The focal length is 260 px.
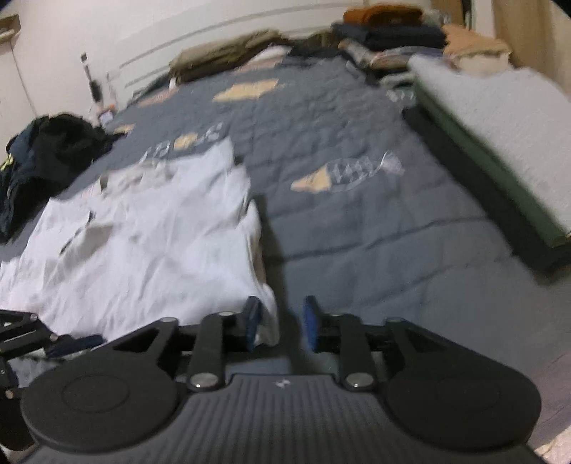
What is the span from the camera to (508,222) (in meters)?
0.18

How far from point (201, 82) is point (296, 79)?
0.66 meters

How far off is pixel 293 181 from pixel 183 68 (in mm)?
1356

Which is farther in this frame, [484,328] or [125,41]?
[125,41]

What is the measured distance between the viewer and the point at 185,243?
0.25m

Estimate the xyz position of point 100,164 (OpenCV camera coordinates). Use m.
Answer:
(-0.516, -0.215, 0.604)

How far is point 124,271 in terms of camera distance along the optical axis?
0.24 meters

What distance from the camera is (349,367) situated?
6.1cm

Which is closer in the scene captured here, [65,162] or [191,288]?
[191,288]

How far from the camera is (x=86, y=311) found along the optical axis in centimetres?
21.4

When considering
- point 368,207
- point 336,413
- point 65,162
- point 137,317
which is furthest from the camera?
point 65,162

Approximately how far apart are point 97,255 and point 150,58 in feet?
5.91

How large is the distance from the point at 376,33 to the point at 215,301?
2.253 ft

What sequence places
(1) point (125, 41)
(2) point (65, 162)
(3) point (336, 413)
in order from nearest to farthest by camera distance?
(3) point (336, 413) → (2) point (65, 162) → (1) point (125, 41)

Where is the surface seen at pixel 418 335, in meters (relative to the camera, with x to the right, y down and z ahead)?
(0.046, 0.032, 0.077)

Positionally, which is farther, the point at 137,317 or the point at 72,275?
the point at 72,275

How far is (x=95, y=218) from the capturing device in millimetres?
374

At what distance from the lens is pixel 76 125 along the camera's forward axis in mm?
592

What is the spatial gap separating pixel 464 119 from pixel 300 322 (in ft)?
0.87

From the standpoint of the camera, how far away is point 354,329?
83 millimetres

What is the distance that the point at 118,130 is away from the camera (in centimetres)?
91.1

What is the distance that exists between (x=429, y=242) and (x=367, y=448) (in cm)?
21.5

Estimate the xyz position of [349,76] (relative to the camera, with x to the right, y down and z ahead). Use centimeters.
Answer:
(20.6, -49.9, 68.4)
